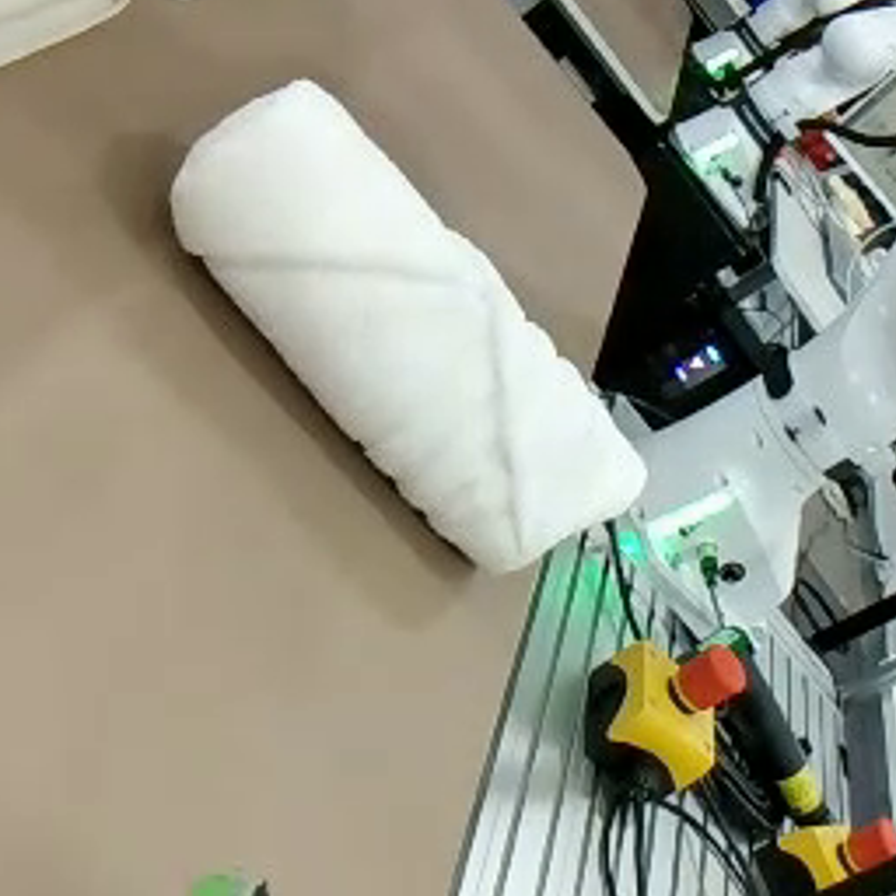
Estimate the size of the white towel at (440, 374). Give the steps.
Physical size ≈ 20.6 cm
Opposite edges: (224, 124), (575, 529)
Apparent size = √((575 − 224)² + (529 − 124)²) = 536 px
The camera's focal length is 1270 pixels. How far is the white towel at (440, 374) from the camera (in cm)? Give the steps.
Distance from the camera = focal length × physical size / apparent size = 1270 × 20.6 / 536 = 48.8 cm
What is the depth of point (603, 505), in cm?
50.5
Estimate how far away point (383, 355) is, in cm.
46.2
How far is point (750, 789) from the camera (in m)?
0.95
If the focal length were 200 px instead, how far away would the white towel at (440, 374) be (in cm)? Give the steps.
Distance from the camera = focal length × physical size / apparent size = 200 × 20.6 / 536 = 7.7 cm
